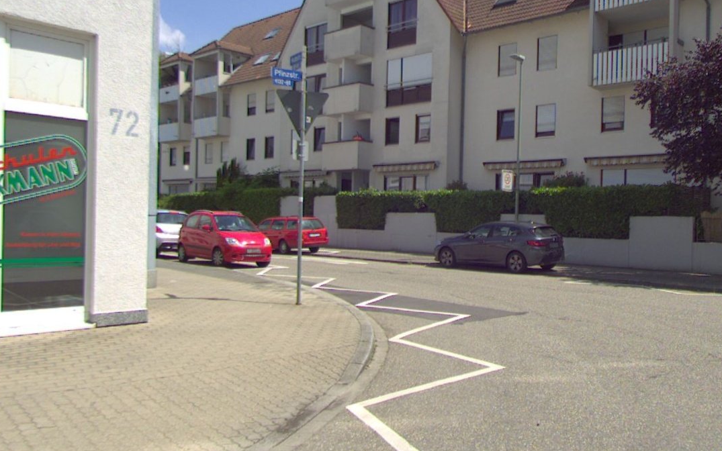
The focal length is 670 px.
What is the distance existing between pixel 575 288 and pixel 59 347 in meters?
10.6

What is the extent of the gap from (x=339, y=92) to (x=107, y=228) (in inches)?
1016

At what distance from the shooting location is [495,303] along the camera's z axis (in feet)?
38.3

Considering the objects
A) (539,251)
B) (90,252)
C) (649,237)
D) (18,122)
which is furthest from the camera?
(649,237)

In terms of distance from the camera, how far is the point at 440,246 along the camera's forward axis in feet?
69.3

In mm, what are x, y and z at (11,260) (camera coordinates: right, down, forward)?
(-3782, 364, 7760)

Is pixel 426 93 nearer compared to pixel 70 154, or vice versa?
pixel 70 154

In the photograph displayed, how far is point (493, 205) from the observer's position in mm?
23750

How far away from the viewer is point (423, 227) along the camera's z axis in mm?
26512

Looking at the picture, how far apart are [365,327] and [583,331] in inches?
117

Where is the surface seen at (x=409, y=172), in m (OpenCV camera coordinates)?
(2.29, -2.37, 30.90)

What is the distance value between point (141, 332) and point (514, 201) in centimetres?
1736

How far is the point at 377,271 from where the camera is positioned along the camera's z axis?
1804 cm

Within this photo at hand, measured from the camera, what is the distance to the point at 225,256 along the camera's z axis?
18186 millimetres

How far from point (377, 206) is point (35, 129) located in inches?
820

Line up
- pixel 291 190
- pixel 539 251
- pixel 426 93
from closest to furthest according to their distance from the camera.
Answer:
pixel 539 251, pixel 426 93, pixel 291 190

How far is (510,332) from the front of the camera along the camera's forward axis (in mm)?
8705

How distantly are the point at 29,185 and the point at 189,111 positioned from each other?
41.8 metres

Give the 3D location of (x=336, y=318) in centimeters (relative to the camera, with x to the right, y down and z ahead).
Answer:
(-32, 123, 930)

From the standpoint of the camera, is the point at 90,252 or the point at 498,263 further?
the point at 498,263

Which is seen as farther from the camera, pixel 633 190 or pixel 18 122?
pixel 633 190

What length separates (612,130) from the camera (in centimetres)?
2440

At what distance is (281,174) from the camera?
124 ft
